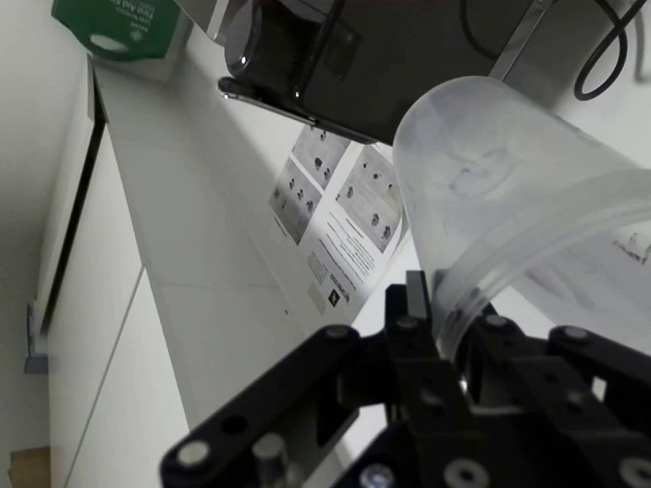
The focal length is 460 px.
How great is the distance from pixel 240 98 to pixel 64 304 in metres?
1.220

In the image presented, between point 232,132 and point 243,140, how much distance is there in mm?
69

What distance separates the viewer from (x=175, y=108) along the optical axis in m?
1.541

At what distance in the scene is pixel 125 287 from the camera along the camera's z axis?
89.5 cm

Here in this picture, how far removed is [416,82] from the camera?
0.440 meters

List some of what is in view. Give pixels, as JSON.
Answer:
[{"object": "transparent cup", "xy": [488, 138]}]

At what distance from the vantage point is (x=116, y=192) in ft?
3.418

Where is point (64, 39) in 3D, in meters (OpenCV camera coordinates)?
(-0.811, -0.636, 1.468)

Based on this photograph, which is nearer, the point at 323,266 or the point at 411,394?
the point at 411,394

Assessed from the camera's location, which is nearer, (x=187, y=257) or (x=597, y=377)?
(x=597, y=377)

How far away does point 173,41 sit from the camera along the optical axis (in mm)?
1596

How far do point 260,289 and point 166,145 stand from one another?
0.591 m

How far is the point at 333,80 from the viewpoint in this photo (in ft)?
1.316

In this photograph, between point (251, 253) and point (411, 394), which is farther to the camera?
point (251, 253)

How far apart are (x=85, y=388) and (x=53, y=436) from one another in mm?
342

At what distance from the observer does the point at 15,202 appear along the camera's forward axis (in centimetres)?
173.1

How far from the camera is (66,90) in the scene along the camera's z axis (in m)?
1.561

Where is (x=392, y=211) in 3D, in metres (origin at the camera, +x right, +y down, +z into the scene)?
(0.109, -0.052, 0.746)
